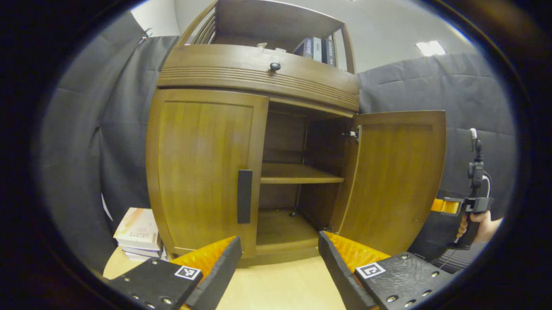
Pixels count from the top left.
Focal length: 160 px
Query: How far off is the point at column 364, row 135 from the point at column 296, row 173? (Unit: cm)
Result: 26.5 cm
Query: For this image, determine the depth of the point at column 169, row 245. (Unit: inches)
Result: 13.2 in
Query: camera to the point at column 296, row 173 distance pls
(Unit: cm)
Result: 53.8 cm
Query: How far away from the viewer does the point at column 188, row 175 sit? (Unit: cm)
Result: 33.7 cm
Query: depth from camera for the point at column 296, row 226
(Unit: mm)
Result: 652 mm
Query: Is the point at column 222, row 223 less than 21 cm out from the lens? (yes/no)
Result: no
